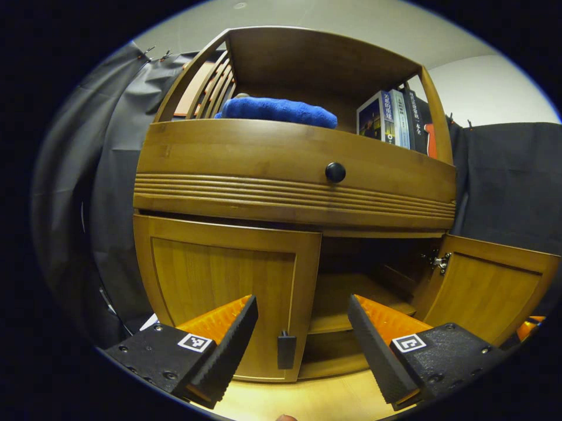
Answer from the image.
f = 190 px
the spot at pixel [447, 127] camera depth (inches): 9.8
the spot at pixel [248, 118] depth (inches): 9.5
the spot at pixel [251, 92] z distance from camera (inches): 21.1
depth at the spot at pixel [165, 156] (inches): 8.2
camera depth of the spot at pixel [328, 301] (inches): 15.1
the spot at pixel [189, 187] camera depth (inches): 8.4
